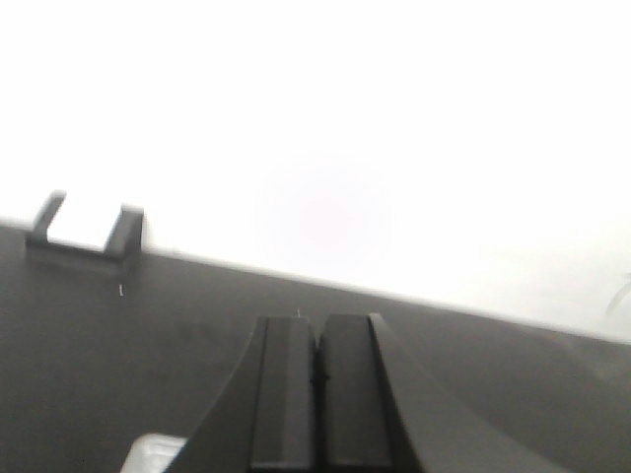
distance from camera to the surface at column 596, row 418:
65.5 centimetres.
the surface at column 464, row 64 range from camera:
77.6 centimetres.
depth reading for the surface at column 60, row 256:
75.8 centimetres.
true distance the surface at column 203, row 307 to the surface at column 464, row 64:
55.1 centimetres.
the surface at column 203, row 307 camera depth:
71.0 centimetres.
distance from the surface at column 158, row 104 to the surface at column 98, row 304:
32.6 centimetres.
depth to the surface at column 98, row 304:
66.2 centimetres.
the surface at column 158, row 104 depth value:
78.5 centimetres.
